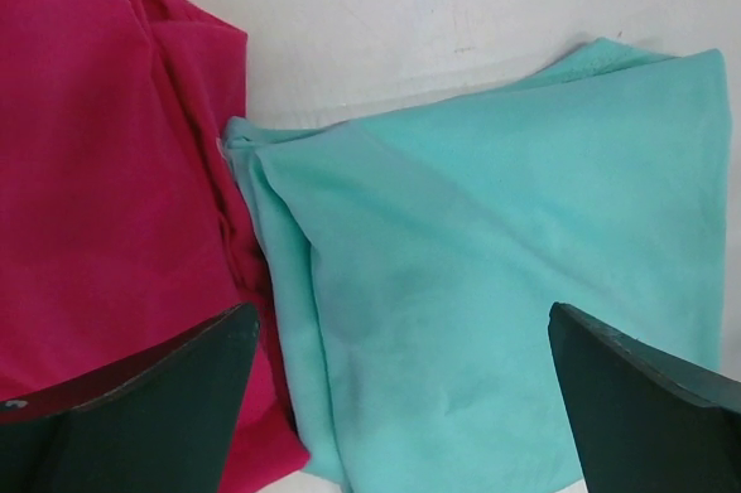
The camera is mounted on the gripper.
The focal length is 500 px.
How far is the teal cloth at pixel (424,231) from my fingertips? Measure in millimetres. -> 61mm
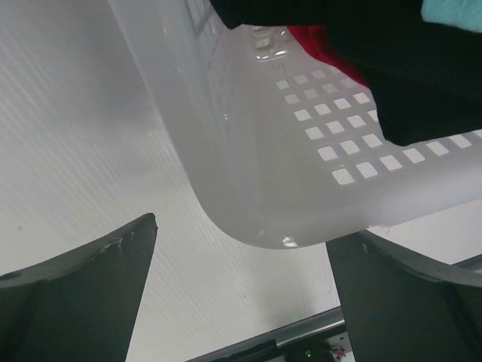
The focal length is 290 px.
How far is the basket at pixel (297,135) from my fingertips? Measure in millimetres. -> 53mm
